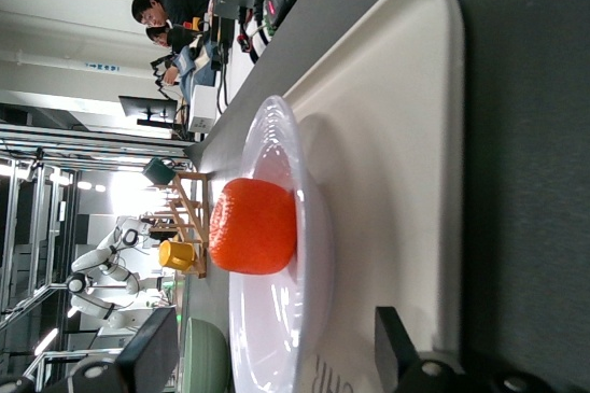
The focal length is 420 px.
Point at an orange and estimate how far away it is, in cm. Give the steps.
Location: (252, 226)
Edge pixels: (253, 179), (253, 274)
Span in the image = 274 - 179 = 95 px
True span ≈ 6.5 cm
Distance from the camera = focal length * true span / span in the image = 420 * 6.5 / 95 = 28.7 cm
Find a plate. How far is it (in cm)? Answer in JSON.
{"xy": [272, 351], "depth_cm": 30.3}
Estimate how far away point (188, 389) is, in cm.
53.7
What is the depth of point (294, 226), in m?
0.283
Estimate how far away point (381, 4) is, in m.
0.185
